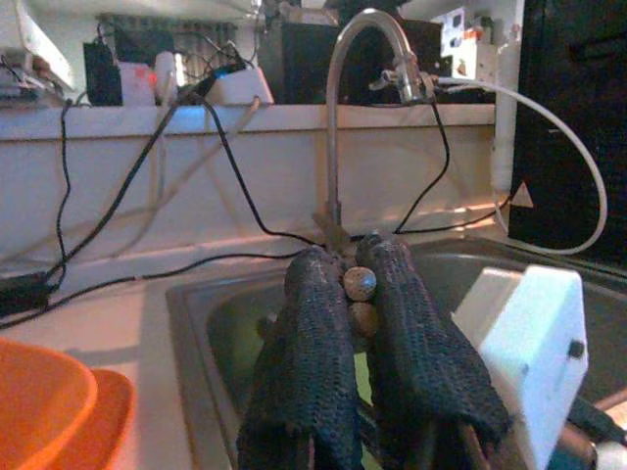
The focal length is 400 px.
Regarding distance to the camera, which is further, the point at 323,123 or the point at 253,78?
the point at 323,123

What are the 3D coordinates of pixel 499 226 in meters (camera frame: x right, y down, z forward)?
(0.346, -0.019, 0.739)

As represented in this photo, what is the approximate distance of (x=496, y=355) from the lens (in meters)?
0.10

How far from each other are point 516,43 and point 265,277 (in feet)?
1.73

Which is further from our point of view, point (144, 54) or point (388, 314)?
point (144, 54)

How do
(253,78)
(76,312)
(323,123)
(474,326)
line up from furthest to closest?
(323,123), (253,78), (76,312), (474,326)

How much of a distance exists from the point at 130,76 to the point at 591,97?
0.64 m

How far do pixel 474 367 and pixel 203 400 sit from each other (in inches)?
11.27

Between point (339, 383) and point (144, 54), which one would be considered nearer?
point (339, 383)

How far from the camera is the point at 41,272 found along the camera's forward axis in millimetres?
496

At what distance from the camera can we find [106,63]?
0.54m

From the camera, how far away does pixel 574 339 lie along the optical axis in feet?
0.38

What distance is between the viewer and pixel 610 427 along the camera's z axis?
0.15 metres

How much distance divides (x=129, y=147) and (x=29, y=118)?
0.11m

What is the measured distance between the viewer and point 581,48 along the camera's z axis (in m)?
0.54

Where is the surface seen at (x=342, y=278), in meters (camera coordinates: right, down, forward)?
(0.006, 0.010, 0.089)

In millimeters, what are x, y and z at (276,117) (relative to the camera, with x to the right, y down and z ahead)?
(-58, -174, 575)

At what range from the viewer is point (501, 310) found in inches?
4.46

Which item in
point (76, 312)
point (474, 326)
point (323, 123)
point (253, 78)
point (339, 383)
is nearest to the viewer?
point (339, 383)

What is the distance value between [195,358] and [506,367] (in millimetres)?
320

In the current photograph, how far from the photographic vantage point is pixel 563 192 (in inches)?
22.81

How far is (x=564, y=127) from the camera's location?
0.49 m

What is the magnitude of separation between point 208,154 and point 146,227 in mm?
135
